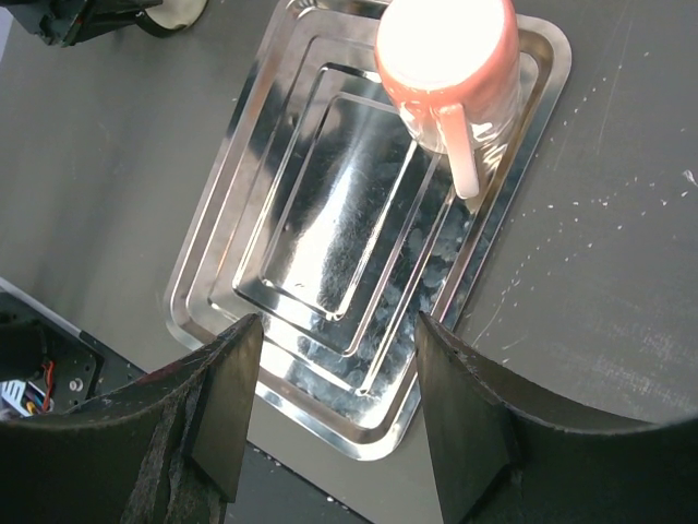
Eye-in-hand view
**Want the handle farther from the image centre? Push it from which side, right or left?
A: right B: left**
B

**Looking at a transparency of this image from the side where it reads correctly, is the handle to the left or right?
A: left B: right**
B

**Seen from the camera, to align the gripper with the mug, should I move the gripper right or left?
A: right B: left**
A

